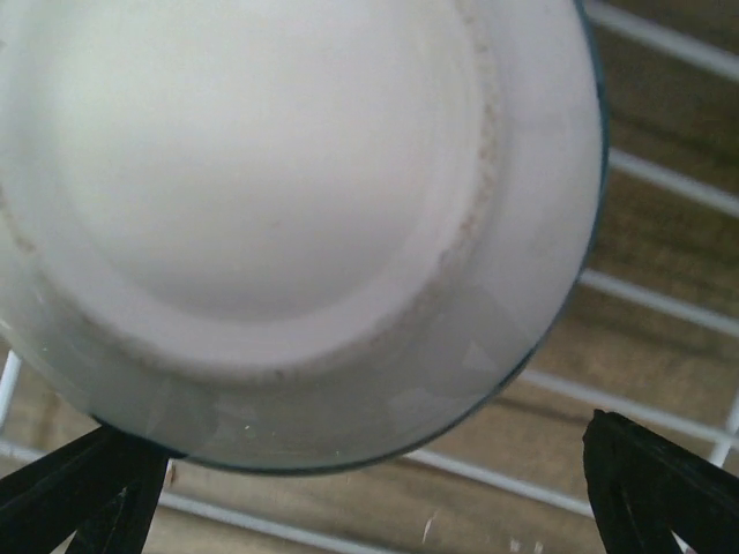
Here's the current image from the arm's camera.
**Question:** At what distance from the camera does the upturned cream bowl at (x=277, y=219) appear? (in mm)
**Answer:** 53 mm.

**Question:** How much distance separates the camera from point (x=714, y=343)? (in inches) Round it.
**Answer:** 6 in.

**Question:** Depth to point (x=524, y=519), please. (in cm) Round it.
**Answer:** 15 cm.

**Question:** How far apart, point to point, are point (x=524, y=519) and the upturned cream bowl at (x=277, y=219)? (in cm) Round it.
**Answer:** 14 cm.

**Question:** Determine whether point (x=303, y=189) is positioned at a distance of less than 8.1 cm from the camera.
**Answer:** Yes.

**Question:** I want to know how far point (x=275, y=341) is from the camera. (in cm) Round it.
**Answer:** 5 cm.

